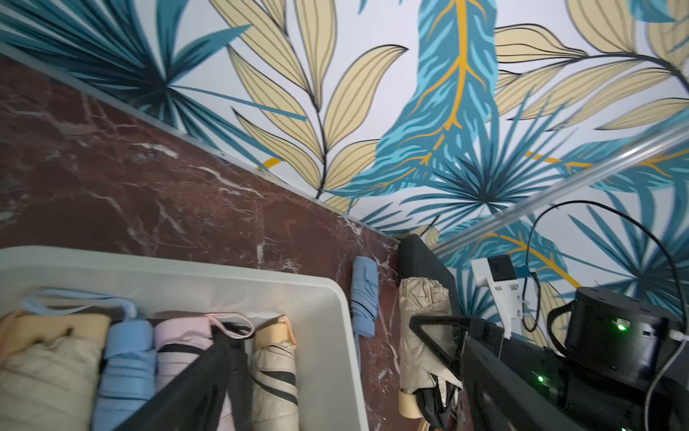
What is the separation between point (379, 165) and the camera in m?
0.575

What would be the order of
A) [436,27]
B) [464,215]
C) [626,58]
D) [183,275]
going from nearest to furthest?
[183,275] → [436,27] → [626,58] → [464,215]

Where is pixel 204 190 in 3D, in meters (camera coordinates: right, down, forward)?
(-0.233, -0.038, 0.404)

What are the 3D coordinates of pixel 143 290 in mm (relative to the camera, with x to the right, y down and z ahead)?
(-168, 59, 201)

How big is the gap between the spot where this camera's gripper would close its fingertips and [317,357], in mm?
242

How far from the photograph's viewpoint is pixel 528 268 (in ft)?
2.305

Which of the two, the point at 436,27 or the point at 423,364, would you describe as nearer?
the point at 423,364

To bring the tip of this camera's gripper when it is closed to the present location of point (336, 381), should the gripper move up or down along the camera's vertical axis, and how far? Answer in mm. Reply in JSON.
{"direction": "down", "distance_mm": 127}

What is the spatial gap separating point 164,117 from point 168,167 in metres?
0.107

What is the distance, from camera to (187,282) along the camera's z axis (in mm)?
210

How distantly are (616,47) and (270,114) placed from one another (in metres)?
0.627

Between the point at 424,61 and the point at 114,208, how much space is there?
49.8cm

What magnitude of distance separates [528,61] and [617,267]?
0.514 metres

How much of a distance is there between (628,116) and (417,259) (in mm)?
563

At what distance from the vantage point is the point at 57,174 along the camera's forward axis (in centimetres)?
28.4

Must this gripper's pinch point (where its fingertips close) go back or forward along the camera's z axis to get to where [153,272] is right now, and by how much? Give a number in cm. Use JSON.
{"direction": "forward", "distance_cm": 8.9}

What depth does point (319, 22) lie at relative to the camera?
0.347 metres

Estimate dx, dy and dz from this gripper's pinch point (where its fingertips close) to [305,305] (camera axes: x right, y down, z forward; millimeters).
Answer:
(-51, 61, 220)

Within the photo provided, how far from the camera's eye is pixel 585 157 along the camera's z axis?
63.4 cm

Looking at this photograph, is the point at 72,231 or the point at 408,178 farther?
the point at 408,178

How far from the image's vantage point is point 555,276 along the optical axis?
0.653 metres

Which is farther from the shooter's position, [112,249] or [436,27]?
[436,27]

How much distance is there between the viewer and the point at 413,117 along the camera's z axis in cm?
48.7

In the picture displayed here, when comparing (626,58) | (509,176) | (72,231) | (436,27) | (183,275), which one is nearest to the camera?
(183,275)

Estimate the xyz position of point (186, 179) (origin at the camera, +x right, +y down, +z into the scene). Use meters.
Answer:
(-0.256, -0.054, 0.391)

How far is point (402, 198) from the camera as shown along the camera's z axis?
0.681 meters

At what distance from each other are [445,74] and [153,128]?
0.501 m
